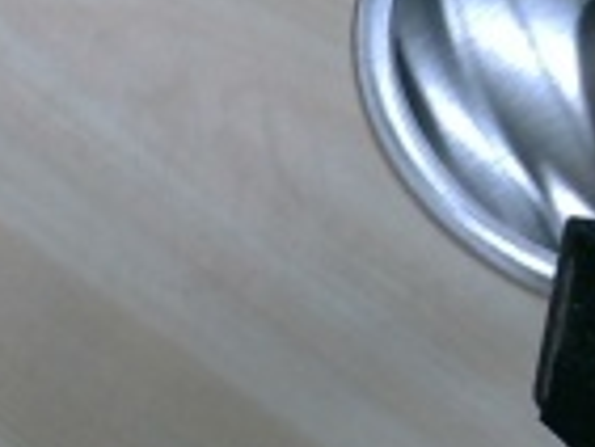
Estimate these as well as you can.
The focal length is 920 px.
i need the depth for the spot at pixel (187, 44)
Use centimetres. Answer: The camera is 26.2 cm from the spot at pixel (187, 44).
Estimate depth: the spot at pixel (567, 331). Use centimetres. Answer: Around 10.3 cm.
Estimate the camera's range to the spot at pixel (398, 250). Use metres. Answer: 0.254 m from the camera.
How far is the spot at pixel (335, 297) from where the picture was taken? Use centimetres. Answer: Estimated at 24.7 cm.
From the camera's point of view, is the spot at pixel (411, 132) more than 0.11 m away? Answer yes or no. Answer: yes
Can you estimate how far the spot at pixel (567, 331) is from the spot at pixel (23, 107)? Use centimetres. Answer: It comes to 18.1 cm.
